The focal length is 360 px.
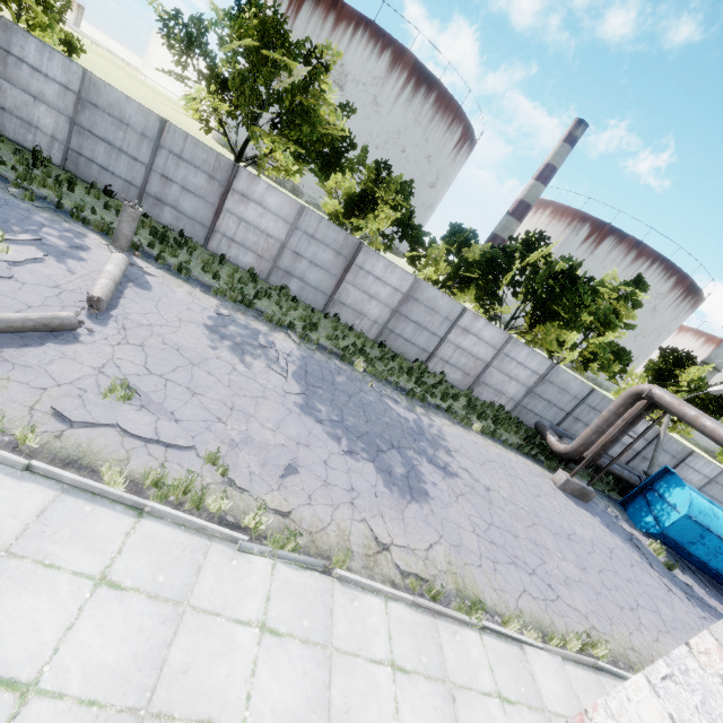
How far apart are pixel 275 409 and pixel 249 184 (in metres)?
10.6

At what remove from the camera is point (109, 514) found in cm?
475

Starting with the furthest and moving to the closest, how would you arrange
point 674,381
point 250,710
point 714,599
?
point 674,381 → point 714,599 → point 250,710

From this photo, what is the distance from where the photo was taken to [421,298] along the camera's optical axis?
1705 cm

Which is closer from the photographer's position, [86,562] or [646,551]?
[86,562]

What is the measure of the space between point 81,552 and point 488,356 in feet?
57.1

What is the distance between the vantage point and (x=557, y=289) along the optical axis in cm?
1869

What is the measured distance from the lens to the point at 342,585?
5.75 m

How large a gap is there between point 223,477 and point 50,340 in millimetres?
4141

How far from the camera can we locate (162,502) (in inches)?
208

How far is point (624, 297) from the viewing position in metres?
24.8

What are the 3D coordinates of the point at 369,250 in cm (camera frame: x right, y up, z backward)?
(37, 486, -1580)

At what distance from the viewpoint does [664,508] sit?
50.2 feet

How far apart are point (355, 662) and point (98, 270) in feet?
34.6

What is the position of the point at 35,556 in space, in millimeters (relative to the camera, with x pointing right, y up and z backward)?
(-3599, -2152, -3992)

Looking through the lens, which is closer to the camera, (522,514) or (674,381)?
(522,514)

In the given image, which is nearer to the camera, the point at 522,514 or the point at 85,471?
the point at 85,471

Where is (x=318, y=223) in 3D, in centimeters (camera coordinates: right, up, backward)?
(-186, 592, -1547)

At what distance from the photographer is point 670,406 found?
494 inches

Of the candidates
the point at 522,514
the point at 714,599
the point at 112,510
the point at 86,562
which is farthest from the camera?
the point at 714,599

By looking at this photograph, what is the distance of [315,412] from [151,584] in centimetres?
552

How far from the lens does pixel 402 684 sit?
4.99 meters

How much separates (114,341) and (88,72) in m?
12.1
